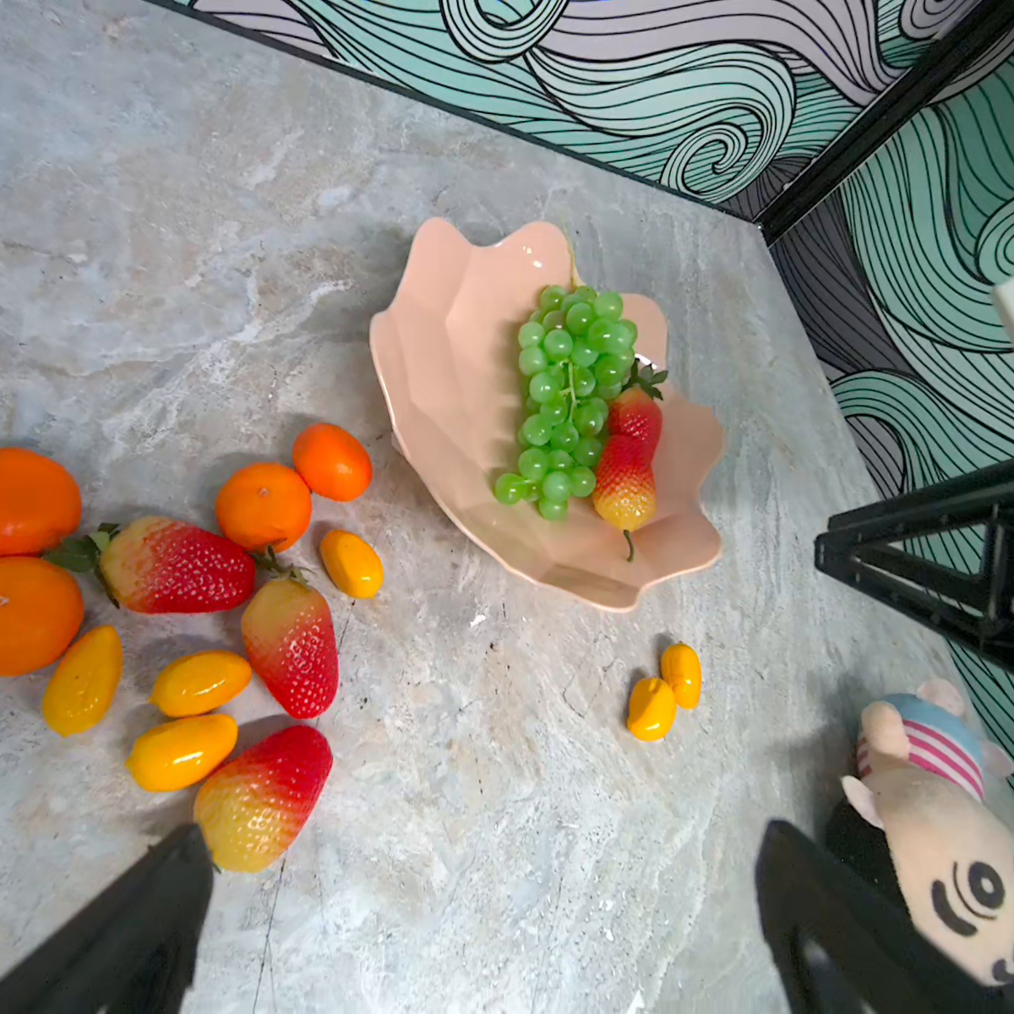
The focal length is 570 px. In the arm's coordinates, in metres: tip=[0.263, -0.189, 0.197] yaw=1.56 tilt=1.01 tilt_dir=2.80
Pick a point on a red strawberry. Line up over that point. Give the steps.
Red strawberry: at (256, 797)
Spot straight below the gripper: (286, 836)
Offset right in the picture ~ -0.014 m
Offset up in the picture ~ 0.013 m
Picture right, in the arm's axes = (cos(yaw), sin(yaw)) = (cos(1.56), sin(1.56)) = (0.011, 1.000)
Picture up, in the arm's axes = (-sin(yaw), cos(yaw)) = (-1.000, 0.011)
Move = offset right * picture right + offset up * picture up = -0.014 * (0.011, 1.000) + 0.013 * (-1.000, 0.011) = (-0.013, -0.014) m
Goal = tip + move = (0.263, -0.189) + (-0.013, -0.014) = (0.250, -0.203) m
Distance to move = sqrt((-0.013)**2 + (-0.014)**2) = 0.019 m
Lined up already (within 0.02 m)? 0.019 < 0.02, so yes
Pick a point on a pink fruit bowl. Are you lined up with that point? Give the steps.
Pink fruit bowl: at (465, 297)
Spot straight below the gripper: (286, 836)
Offset right in the picture ~ 0.069 m
Offset up in the picture ~ 0.293 m
Picture right, in the arm's axes = (cos(yaw), sin(yaw)) = (cos(1.56), sin(1.56)) = (0.011, 1.000)
Picture up, in the arm's axes = (-sin(yaw), cos(yaw)) = (-1.000, 0.011)
Move = offset right * picture right + offset up * picture up = 0.069 * (0.011, 1.000) + 0.293 * (-1.000, 0.011) = (-0.292, 0.072) m
Goal = tip + move = (0.263, -0.189) + (-0.292, 0.072) = (-0.029, -0.117) m
Distance to move = sqrt((-0.292)**2 + 0.072**2) = 0.301 m
Lined up (within 0.02 m)? 0.301 >= 0.02, so no
